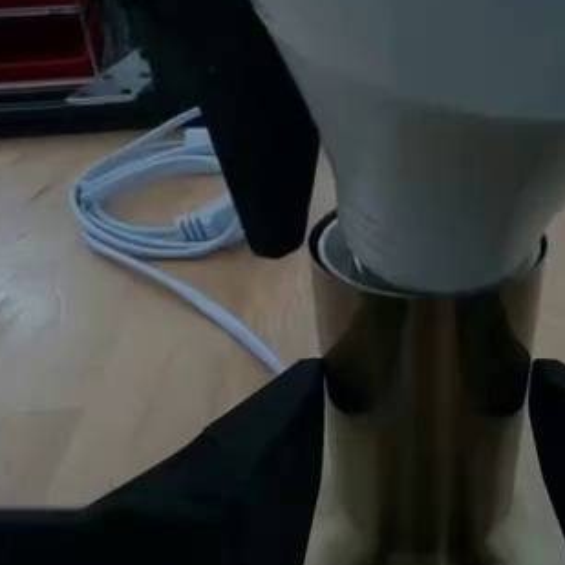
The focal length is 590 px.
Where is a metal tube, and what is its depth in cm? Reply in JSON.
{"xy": [426, 353], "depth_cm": 7.9}
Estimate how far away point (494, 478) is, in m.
0.097
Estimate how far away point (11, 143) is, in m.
0.408
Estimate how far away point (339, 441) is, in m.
0.100
